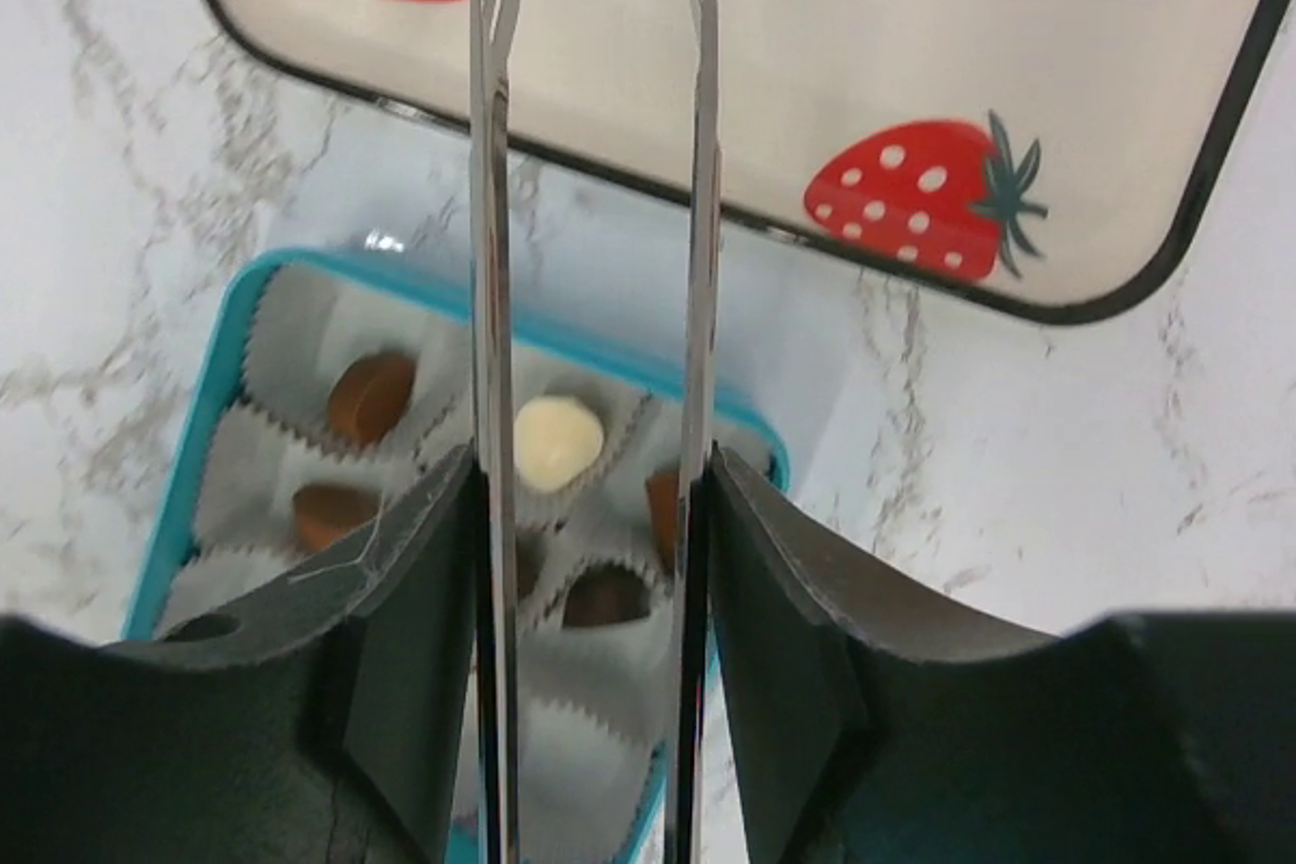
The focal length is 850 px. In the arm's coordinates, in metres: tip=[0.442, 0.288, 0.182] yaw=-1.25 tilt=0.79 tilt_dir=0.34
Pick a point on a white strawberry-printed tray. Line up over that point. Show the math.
White strawberry-printed tray: pixel (997, 35)
Spot straight below the gripper: (603, 377)
Error right in the picture ≈ 0.138 m
Error up in the picture ≈ 0.118 m
Picture right, in the arm's axes = (cos(yaw), sin(yaw)) = (cos(-1.25), sin(-1.25)) = (0.315, -0.949)
Picture up, in the arm's axes = (-sin(yaw), cos(yaw)) = (0.949, 0.315)
Move = error right × picture right + error up × picture up = 0.138 × (0.315, -0.949) + 0.118 × (0.949, 0.315) = (0.155, -0.094) m
Goal = tip + move = (0.442, 0.288) + (0.155, -0.094) = (0.597, 0.194) m
Length of the move = √(0.155² + (-0.094)²) = 0.181 m
Lined up to begin with (within 0.02 m)? 0.181 ≥ 0.02, so no
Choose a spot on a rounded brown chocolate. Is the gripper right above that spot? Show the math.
Rounded brown chocolate: pixel (609, 595)
Spot straight below the gripper: (603, 377)
Error right in the picture ≈ 0.001 m
Error up in the picture ≈ -0.078 m
Picture right, in the arm's axes = (cos(yaw), sin(yaw)) = (cos(-1.25), sin(-1.25)) = (0.315, -0.949)
Picture up, in the arm's axes = (-sin(yaw), cos(yaw)) = (0.949, 0.315)
Move = error right × picture right + error up × picture up = 0.001 × (0.315, -0.949) + (-0.078) × (0.949, 0.315) = (-0.074, -0.026) m
Goal = tip + move = (0.442, 0.288) + (-0.074, -0.026) = (0.368, 0.262) m
Length of the move = √((-0.074)² + (-0.026)²) = 0.078 m
Lined up (within 0.02 m)? 0.078 ≥ 0.02, so no
